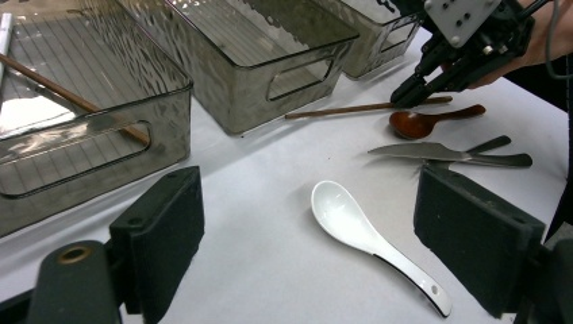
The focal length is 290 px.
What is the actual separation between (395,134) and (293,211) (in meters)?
0.167

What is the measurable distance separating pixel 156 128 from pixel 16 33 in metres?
0.229

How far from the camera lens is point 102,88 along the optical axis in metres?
0.272

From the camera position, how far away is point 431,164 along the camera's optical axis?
12.23 inches

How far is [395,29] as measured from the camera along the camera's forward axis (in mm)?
360

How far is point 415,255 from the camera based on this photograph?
0.792ft

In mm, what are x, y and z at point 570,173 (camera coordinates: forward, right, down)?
(362, 354, 14)

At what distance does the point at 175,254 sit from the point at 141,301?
0.013m

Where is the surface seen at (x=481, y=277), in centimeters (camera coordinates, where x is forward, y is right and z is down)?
(7.3, 4.9, 2.9)

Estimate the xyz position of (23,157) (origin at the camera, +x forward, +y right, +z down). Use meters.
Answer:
(0.150, -0.136, -0.003)

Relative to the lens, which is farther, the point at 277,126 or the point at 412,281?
the point at 277,126

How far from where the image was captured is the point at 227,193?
0.778 feet

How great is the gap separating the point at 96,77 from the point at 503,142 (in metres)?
0.467

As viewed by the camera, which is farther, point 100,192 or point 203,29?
point 203,29

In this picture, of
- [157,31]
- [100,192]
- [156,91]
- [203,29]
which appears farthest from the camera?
[203,29]

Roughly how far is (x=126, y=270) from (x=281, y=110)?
0.245 m

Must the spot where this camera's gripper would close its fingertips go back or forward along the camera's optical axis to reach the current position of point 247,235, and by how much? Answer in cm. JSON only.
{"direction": "forward", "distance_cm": 10.6}

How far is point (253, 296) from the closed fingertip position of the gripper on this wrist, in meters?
0.119

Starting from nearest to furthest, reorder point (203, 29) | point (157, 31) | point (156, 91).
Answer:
point (156, 91) < point (157, 31) < point (203, 29)

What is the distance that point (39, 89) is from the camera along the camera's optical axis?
25.4 cm

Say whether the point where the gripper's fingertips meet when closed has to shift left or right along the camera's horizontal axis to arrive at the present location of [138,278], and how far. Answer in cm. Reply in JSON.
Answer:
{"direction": "left", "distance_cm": 4.2}

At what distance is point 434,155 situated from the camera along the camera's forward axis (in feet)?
0.999

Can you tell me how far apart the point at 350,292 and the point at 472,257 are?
15.2cm

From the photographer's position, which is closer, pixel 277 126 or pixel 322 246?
pixel 322 246

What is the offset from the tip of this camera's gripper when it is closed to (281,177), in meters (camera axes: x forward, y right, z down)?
(0.146, -0.014, 0.006)

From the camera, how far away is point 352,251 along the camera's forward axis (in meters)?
0.231

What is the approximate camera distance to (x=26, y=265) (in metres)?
0.174
